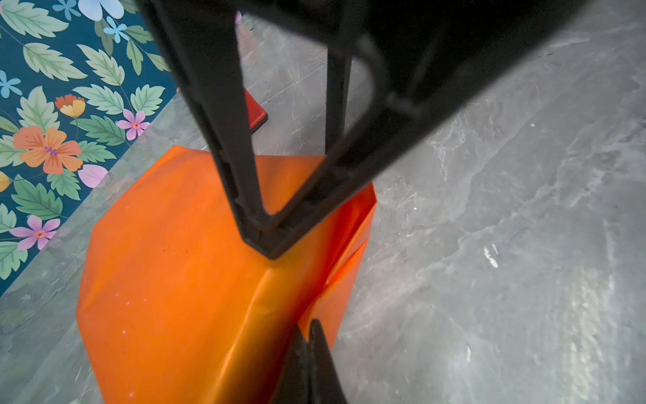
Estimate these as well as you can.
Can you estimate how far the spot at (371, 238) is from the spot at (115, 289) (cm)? 17.0 centimeters
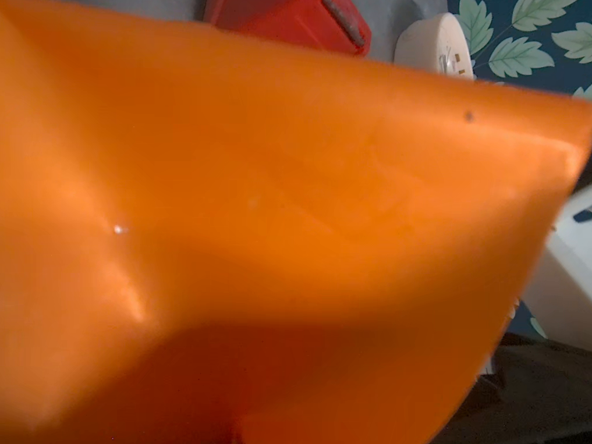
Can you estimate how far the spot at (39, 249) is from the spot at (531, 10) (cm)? 65.7 centimeters
